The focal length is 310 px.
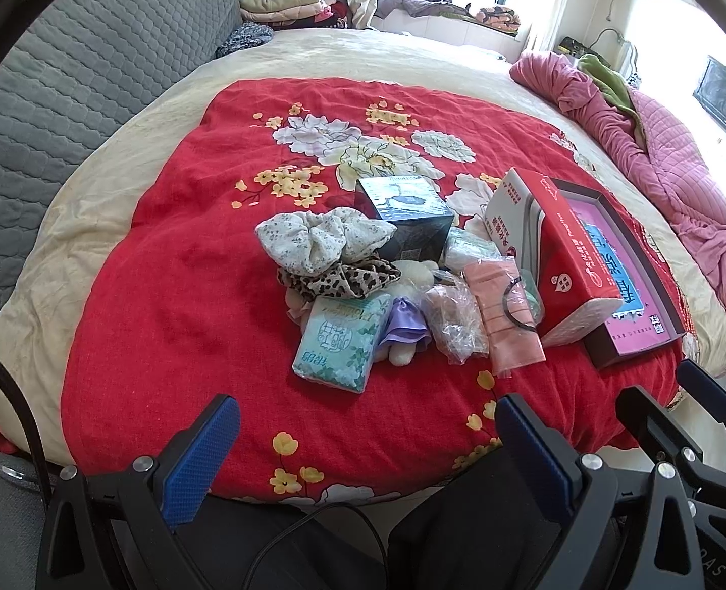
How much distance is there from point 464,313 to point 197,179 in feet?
1.14

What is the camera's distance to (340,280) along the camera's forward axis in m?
0.21

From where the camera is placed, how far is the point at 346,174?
0.38 metres

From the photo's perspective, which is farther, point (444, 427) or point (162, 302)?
point (162, 302)

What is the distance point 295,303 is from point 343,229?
0.07 meters

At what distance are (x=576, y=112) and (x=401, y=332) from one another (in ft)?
3.80

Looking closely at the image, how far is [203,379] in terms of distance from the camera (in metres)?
0.21

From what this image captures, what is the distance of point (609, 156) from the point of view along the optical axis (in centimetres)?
68.6

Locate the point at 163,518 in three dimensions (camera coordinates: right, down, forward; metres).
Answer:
(-0.046, 0.050, 0.045)

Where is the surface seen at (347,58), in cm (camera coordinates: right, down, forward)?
(-5.5, -77.7, 79.8)

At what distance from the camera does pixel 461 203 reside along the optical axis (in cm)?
37.0

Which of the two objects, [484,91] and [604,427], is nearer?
[604,427]

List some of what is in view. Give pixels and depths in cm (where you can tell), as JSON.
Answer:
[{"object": "white flowered scrunchie", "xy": [322, 239], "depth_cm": 21.1}, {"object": "crinkly clear bag", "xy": [454, 317]}, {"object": "teal tissue pack", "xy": [340, 340], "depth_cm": 21.0}, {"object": "pink pack", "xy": [507, 317], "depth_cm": 22.4}, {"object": "leopard scrunchie", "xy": [343, 279], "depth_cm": 20.7}, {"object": "black cube box", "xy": [406, 216], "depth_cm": 26.0}]

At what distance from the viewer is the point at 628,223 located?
430 mm

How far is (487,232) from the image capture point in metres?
0.35

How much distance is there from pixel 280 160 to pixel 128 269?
9.90 inches

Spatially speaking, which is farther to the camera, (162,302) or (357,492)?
(162,302)

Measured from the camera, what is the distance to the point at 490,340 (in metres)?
0.23
